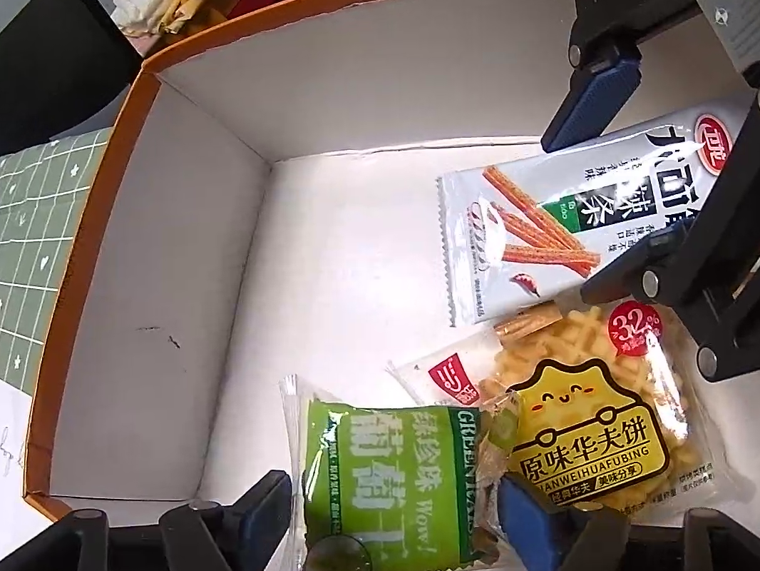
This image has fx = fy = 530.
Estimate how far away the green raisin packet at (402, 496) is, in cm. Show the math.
Actual size: about 5.3 cm
Endpoints: (297, 488), (488, 504)
Apparent size = sqrt((488 - 297)^2 + (504 - 488)^2) = 192 px
Depth = focal length * actual size / apparent size = 530 * 5.3 / 192 = 14.6 cm
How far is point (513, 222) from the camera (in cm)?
17.3
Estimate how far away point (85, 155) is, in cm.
42.9
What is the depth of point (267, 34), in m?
0.185
